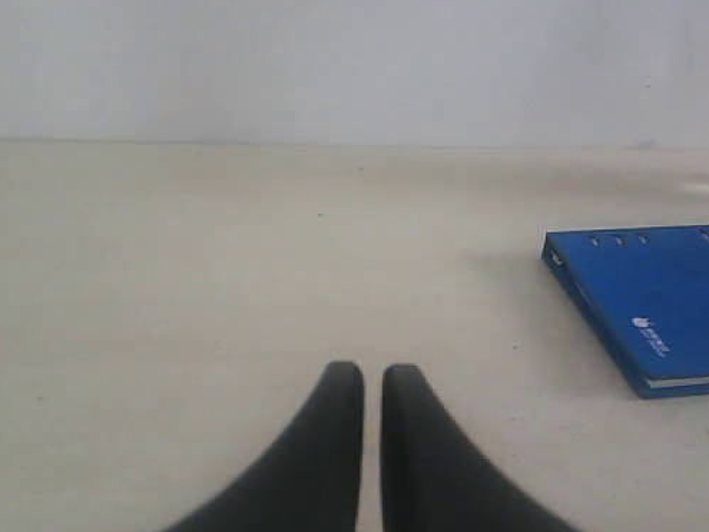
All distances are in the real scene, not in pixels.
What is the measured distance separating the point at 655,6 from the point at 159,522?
575 millimetres

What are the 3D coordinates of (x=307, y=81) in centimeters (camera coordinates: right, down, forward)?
(-4.3, -17.0, 64.9)

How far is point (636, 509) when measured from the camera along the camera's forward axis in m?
0.34

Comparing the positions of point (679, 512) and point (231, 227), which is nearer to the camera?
point (679, 512)

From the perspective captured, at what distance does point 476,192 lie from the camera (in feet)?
2.03

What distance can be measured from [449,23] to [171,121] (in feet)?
0.89

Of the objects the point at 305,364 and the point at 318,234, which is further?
the point at 318,234

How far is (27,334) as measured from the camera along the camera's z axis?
0.44 meters

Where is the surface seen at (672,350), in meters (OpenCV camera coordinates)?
(0.187, 0.050, 0.410)

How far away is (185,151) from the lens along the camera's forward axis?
674 millimetres

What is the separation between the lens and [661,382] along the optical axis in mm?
394

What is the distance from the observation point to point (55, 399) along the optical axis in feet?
1.28

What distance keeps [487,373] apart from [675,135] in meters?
0.42

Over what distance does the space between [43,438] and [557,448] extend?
0.862 feet

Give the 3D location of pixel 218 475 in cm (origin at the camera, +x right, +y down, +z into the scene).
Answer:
(-6.6, 10.1, 34.9)

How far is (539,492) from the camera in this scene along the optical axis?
34.2 cm

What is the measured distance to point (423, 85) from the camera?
655 millimetres

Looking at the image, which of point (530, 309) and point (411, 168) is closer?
point (530, 309)

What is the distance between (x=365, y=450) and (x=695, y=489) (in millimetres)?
163

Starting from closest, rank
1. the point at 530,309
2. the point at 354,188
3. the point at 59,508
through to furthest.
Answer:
the point at 59,508 < the point at 530,309 < the point at 354,188

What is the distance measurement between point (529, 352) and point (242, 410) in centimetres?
17.6

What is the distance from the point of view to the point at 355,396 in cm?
10.4

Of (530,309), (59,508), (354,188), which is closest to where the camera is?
(59,508)
